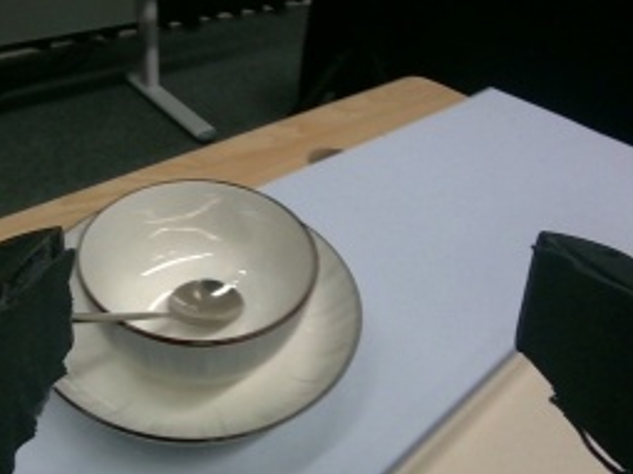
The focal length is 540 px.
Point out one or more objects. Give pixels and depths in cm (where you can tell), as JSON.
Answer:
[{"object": "spoon", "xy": [184, 306]}, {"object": "saucer", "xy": [304, 353], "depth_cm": 29.2}, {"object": "bowl", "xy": [199, 266], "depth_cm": 29.6}]

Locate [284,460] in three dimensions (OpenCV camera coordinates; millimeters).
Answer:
(-16, 107, 256)

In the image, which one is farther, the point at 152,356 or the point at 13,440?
the point at 152,356

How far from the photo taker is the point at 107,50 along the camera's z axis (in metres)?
2.02

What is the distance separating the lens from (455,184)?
0.47 meters

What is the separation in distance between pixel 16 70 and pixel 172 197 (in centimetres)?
186.0

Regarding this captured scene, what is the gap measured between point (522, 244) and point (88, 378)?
12.62 inches

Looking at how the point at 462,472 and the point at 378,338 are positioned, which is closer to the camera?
the point at 462,472

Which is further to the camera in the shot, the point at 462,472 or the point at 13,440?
the point at 462,472

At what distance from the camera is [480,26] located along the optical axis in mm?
1305

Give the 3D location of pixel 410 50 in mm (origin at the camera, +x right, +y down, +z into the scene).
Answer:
(249, -503, 1500)

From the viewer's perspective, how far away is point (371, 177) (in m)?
0.46

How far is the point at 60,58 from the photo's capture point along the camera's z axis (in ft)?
6.26

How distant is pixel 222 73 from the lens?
2.01 meters

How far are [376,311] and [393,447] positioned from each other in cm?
9.1

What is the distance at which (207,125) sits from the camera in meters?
1.63

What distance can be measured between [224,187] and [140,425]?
0.430 ft

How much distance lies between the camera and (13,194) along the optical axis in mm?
1294
